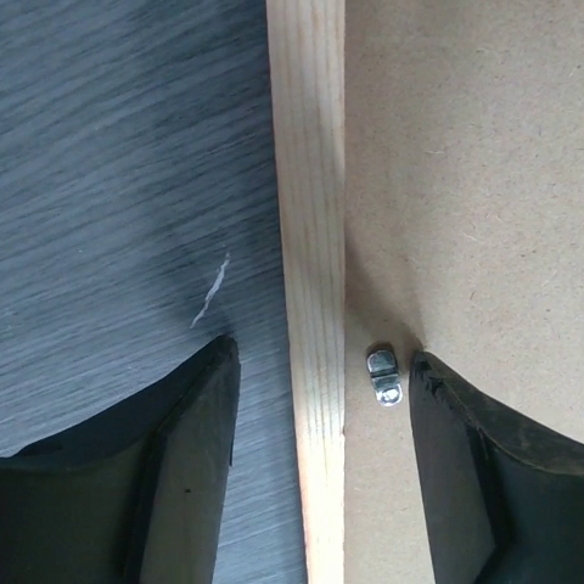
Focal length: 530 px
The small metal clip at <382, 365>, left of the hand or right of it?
Right
